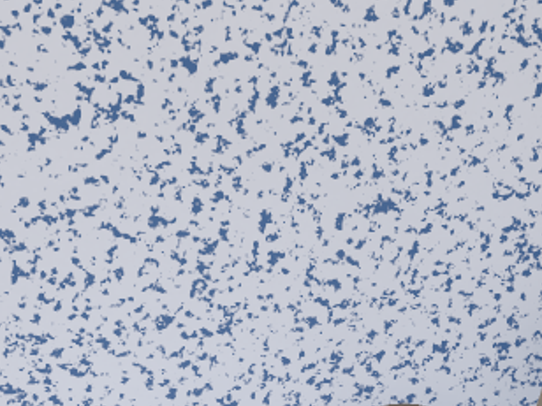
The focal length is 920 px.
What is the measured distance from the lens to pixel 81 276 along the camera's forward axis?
11.3cm

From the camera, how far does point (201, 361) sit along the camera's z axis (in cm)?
12.0

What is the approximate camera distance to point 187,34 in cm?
10.3

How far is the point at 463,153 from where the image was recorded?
0.373ft

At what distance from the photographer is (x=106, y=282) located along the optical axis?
0.114m

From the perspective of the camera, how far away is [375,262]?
0.118 metres

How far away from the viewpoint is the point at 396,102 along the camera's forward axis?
4.32 inches

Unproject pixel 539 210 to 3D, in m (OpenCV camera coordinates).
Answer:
(0.035, 0.001, 0.118)

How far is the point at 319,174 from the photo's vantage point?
11.2 centimetres

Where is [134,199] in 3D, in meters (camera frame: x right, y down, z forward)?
(-0.016, 0.000, 0.110)

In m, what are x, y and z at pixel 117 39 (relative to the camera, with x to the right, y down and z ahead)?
(-0.017, -0.018, 0.103)

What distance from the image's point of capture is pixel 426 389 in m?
0.127
